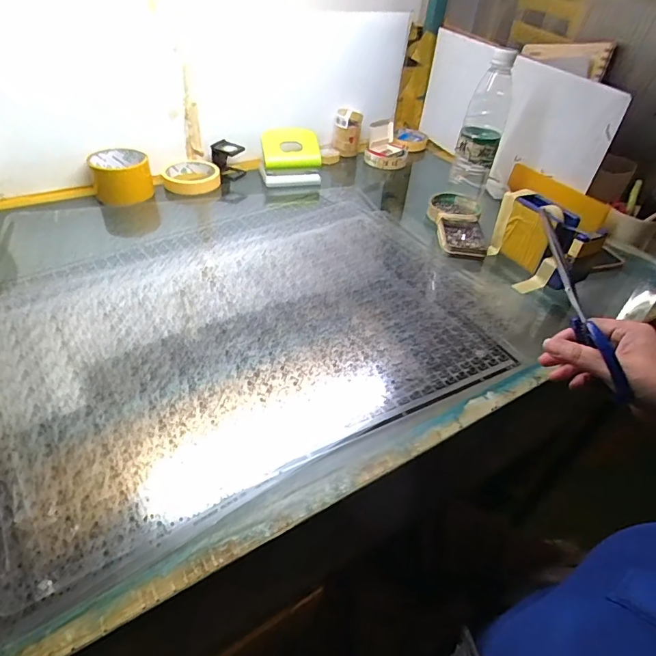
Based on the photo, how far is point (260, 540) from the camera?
325 millimetres

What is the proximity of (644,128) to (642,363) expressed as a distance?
0.58 meters

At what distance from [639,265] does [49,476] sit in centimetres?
84.9

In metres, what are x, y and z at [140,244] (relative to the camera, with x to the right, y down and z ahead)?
(-0.252, -0.112, 0.601)

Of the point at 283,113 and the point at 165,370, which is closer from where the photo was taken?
the point at 165,370

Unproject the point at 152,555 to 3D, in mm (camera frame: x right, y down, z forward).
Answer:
(-121, 156, 308)

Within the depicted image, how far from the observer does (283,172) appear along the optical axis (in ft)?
2.52

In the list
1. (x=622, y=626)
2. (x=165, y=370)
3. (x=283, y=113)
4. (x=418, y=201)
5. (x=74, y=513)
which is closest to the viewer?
(x=622, y=626)

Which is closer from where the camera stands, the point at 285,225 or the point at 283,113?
the point at 285,225

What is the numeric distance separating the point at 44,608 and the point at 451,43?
972 mm

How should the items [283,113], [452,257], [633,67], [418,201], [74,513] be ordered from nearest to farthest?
[74,513]
[452,257]
[633,67]
[418,201]
[283,113]

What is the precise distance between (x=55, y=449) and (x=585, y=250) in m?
0.60

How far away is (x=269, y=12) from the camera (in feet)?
3.53

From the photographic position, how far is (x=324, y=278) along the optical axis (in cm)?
56.9

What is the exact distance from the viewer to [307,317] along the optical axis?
1.661ft

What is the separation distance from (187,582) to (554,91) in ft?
2.60

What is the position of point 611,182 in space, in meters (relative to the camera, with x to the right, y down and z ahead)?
(0.483, -0.249, 0.762)

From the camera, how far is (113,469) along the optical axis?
1.144 ft

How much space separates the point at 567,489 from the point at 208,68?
5.130ft

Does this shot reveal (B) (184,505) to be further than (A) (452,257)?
No

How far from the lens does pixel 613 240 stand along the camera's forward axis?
721 millimetres

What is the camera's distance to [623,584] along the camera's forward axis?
249 millimetres

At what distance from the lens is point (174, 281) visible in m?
0.54
